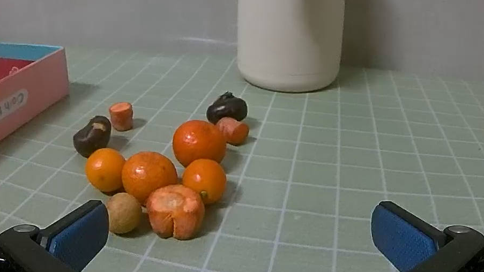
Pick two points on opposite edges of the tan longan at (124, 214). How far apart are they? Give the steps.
Physical size: about 2.6 cm
Edges: (121, 192), (127, 233)
Apparent size = sqrt((127 - 121)^2 + (233 - 192)^2) = 41 px
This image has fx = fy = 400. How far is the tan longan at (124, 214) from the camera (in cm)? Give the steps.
Depth = focal length * physical size / apparent size = 400 * 2.6 / 41 = 25.4 cm
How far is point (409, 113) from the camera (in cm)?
41.7
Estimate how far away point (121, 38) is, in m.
0.669
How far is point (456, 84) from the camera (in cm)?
50.3
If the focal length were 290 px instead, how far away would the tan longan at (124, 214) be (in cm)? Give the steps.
Depth = focal length * physical size / apparent size = 290 * 2.6 / 41 = 18.4 cm
